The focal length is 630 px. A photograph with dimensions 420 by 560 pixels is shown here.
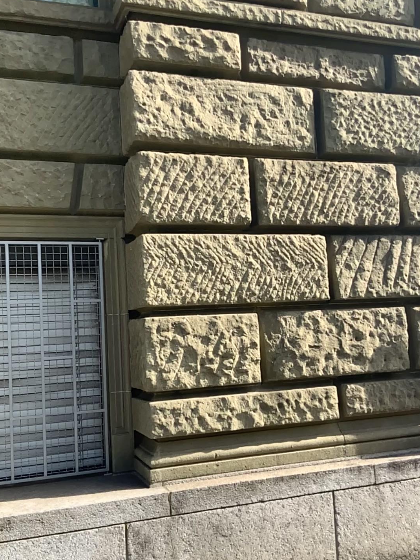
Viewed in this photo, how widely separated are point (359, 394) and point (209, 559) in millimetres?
1433

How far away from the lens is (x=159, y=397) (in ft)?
12.2

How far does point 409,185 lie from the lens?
448cm

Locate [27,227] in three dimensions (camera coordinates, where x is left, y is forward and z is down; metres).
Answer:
(1.15, 3.99, -0.33)

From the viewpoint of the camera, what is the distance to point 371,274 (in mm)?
4289

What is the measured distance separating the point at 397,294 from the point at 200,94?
1904 mm

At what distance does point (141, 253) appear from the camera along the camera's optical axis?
3.77 m

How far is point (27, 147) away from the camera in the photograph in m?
3.97

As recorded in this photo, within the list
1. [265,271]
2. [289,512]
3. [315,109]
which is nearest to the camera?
[289,512]

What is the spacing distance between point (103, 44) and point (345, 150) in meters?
1.78

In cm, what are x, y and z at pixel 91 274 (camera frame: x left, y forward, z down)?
(80, 426, -4)

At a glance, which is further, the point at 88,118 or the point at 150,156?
the point at 88,118

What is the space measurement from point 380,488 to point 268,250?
1.69 meters

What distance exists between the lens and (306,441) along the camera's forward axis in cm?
399

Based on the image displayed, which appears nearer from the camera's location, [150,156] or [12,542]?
[12,542]

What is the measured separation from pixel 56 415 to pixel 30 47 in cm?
236

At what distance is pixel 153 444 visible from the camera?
148 inches

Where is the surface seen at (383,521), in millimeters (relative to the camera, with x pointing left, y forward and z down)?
(-1107, 3949, 1543)

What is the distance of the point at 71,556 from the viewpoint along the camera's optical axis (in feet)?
10.9

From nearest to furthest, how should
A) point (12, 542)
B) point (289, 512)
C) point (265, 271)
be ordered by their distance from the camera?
1. point (12, 542)
2. point (289, 512)
3. point (265, 271)

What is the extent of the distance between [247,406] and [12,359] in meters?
1.54

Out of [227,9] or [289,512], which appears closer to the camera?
[289,512]

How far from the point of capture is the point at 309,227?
13.7ft
